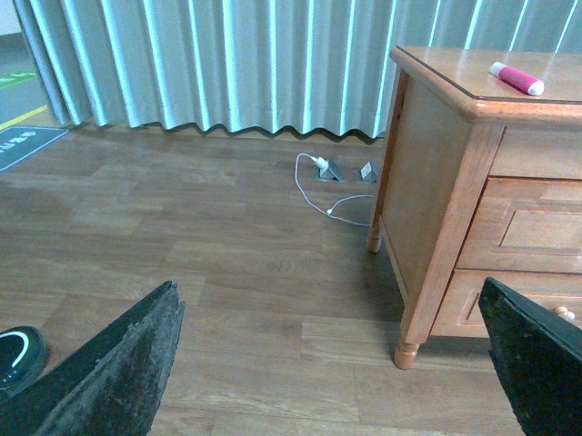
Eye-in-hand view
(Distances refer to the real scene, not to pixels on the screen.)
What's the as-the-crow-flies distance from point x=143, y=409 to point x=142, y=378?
0.8 cm.
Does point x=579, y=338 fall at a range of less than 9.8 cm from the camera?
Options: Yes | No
Yes
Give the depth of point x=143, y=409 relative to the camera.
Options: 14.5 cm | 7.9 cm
7.9 cm
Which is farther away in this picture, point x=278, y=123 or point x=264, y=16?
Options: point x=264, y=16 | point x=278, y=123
point x=278, y=123
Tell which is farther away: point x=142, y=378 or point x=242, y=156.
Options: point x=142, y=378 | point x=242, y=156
point x=242, y=156
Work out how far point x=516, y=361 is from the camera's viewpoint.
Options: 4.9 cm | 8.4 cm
8.4 cm
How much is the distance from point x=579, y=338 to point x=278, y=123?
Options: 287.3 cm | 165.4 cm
165.4 cm
